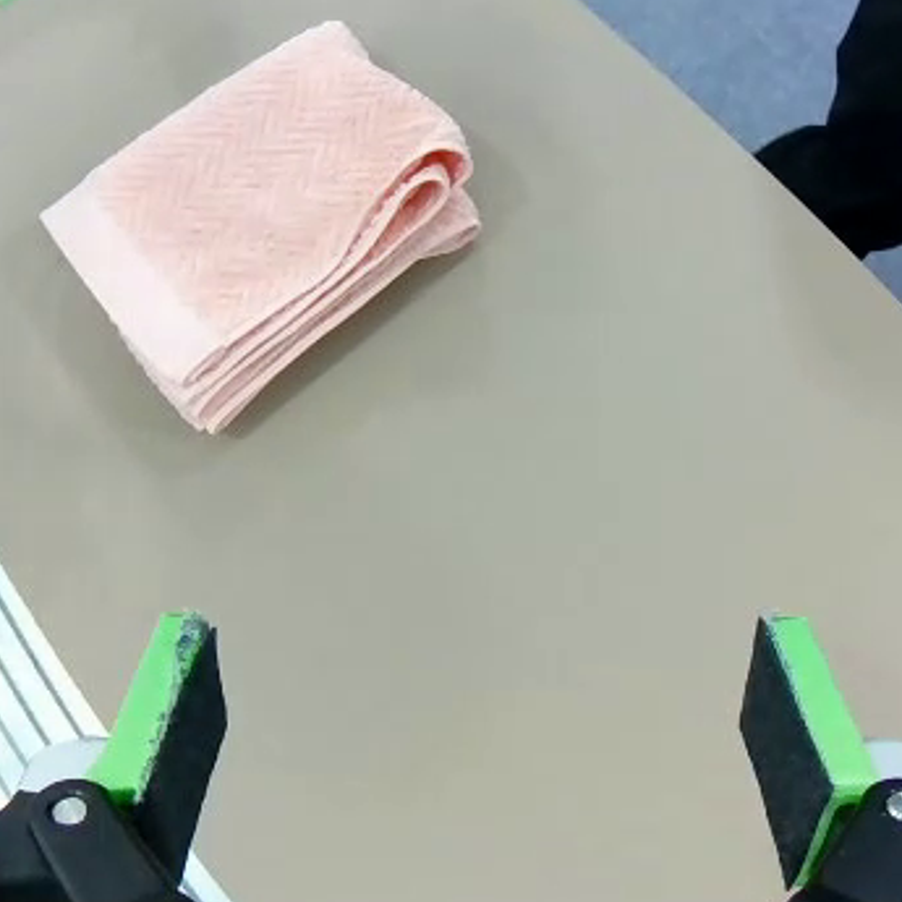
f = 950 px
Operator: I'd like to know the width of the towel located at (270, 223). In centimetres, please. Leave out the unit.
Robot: 24.6
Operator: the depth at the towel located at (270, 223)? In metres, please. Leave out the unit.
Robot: 0.595
